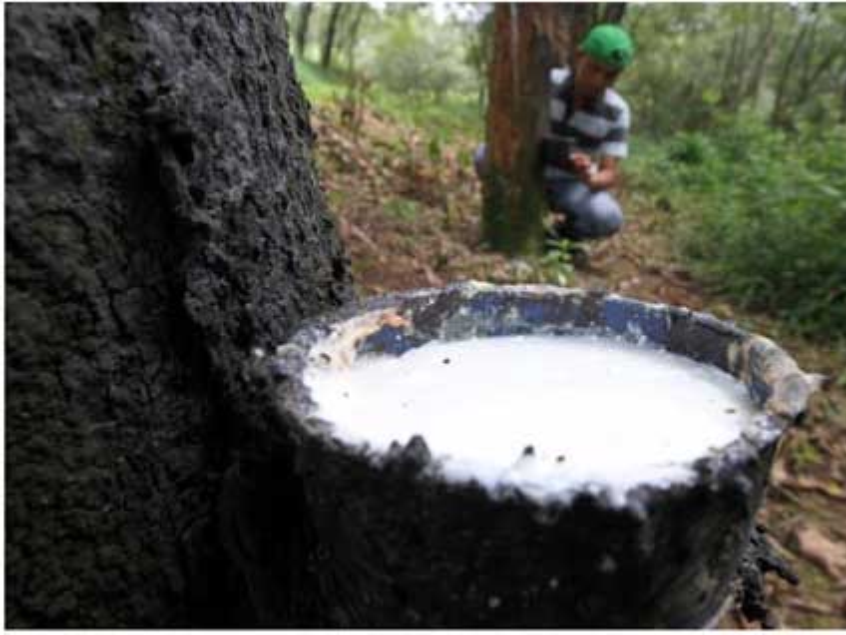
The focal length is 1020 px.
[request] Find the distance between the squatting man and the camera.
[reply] Roughly 14.8 ft.
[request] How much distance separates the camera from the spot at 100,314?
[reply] Roughly 5.6 ft.
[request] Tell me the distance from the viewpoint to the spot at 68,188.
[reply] Roughly 5.5 ft.
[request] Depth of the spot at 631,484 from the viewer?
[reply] Roughly 5.1 ft.
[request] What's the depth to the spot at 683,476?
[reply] Roughly 5.1 ft.
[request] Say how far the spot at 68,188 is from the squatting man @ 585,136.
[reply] Roughly 10.2 ft.
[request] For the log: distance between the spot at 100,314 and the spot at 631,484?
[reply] Roughly 3.0 ft.
